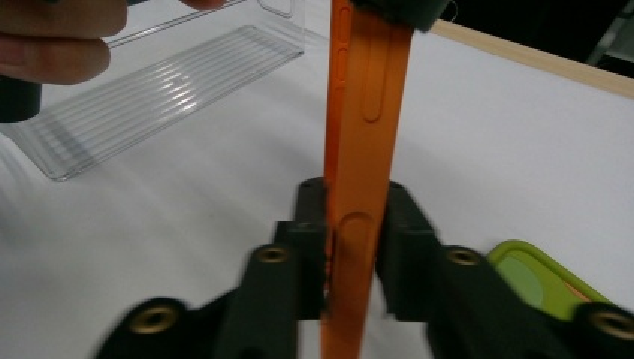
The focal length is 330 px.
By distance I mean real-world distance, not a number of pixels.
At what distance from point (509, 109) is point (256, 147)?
21.9cm

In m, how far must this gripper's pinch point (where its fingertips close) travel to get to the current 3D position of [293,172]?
0.12

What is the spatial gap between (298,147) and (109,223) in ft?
0.44

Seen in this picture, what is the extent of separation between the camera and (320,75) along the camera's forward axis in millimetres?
316

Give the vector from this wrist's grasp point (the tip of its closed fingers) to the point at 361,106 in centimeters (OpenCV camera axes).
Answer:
(0.0, -2.1, -4.6)

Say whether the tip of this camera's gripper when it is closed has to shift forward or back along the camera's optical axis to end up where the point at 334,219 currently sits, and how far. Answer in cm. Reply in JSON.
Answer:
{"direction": "back", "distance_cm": 3.4}

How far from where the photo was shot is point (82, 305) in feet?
0.55

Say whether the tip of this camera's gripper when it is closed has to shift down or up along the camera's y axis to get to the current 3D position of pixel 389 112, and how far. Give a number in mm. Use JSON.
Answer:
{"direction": "up", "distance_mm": 20}

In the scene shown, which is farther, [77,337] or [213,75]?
[213,75]

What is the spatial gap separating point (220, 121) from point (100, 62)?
0.441 ft

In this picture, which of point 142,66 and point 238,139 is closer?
point 238,139

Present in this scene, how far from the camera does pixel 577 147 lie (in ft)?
0.82

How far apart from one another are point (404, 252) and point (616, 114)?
1.057 ft

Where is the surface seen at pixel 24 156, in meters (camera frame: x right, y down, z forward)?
(-0.218, -0.017, 0.240)

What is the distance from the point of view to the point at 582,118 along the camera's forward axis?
273 millimetres

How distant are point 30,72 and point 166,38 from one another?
0.922ft

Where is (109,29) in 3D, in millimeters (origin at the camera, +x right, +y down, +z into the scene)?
(-84, -61, 131)

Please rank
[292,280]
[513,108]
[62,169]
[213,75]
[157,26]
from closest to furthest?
[292,280] < [62,169] < [513,108] < [213,75] < [157,26]

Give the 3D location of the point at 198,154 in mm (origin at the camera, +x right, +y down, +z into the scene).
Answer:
(-89, -18, 242)

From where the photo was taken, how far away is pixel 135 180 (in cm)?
22.5

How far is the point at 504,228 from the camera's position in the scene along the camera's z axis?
0.20 metres

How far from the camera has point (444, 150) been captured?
24.7cm

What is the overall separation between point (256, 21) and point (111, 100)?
199 mm

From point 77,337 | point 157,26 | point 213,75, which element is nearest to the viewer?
point 77,337

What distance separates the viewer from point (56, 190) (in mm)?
218

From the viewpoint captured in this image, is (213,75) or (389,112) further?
(213,75)

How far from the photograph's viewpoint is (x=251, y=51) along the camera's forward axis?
34.7 cm
